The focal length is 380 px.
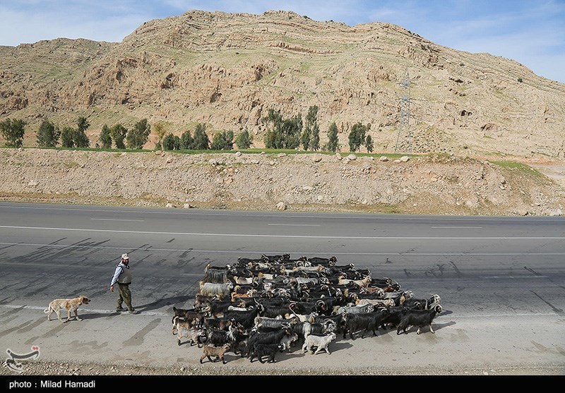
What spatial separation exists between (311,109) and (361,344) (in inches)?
2737

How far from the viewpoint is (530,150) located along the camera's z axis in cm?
6384

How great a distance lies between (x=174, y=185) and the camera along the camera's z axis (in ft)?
120

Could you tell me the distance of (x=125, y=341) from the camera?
9336mm

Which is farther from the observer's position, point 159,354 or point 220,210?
point 220,210

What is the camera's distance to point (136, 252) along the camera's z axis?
17609mm

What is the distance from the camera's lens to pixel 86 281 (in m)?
13.6

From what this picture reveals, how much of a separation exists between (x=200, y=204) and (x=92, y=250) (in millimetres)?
16201

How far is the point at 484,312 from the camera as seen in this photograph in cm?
1169

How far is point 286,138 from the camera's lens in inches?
2576

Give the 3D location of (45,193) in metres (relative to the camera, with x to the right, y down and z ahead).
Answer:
(-23.33, -0.28, 37.16)

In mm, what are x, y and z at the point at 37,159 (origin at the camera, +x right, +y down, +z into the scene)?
(-27059, -4139, 41719)

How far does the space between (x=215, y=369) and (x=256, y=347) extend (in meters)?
1.01

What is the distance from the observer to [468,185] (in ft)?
118

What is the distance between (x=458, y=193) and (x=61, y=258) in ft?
105

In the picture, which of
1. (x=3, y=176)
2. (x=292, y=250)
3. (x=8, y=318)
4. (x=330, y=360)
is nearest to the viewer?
(x=330, y=360)

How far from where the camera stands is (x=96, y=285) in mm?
13289

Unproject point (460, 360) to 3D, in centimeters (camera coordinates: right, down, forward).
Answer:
(416, 384, 880)

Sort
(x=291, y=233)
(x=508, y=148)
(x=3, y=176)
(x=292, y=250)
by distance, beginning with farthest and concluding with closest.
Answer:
(x=508, y=148) → (x=3, y=176) → (x=291, y=233) → (x=292, y=250)

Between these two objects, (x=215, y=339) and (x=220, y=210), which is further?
(x=220, y=210)

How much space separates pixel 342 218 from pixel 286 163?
1215 centimetres

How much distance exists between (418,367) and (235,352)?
4.18 m

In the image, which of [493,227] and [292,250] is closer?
[292,250]
